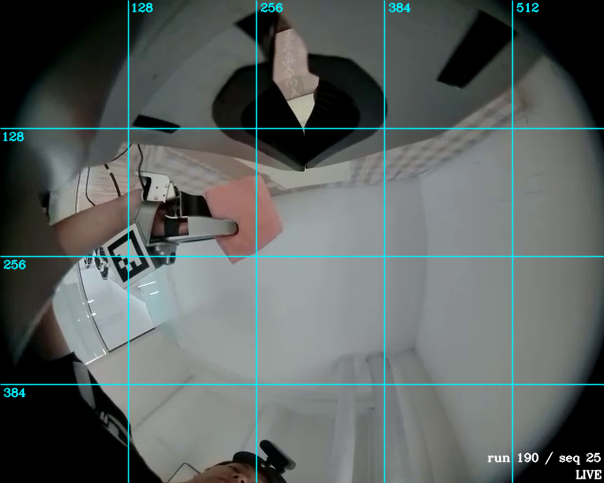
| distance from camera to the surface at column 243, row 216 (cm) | 22.7 |
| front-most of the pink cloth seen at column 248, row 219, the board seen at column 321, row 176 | pink cloth |
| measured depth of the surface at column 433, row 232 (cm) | 59.7 |
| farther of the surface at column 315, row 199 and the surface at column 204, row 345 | surface at column 204, row 345 |
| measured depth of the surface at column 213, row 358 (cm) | 122.4 |
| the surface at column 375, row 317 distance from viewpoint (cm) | 76.3 |
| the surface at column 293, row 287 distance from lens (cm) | 87.5 |
